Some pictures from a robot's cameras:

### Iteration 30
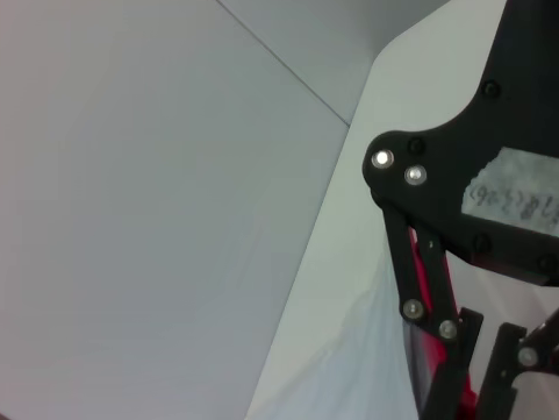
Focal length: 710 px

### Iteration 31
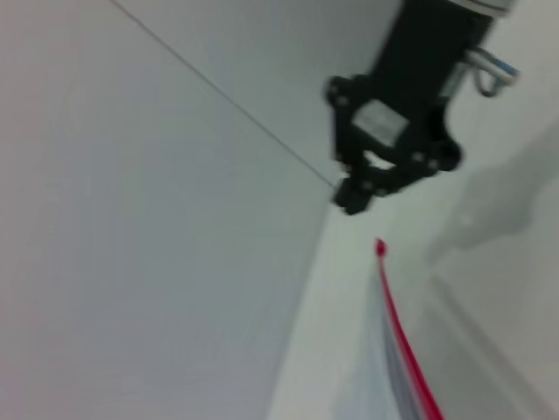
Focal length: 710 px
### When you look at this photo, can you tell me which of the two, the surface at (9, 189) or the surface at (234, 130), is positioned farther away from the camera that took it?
The surface at (234, 130).

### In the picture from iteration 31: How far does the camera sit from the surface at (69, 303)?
0.480 m.

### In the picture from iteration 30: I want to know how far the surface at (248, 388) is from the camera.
0.520 m.

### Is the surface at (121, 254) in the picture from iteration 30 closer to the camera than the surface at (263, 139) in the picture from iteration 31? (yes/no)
Yes.

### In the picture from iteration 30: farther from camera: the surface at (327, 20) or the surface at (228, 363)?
The surface at (327, 20).

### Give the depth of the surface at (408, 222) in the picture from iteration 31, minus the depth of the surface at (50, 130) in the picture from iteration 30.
0.097 m.

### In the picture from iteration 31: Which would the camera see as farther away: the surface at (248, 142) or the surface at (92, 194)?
The surface at (248, 142).

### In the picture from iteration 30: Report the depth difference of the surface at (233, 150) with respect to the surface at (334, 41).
-0.107 m.

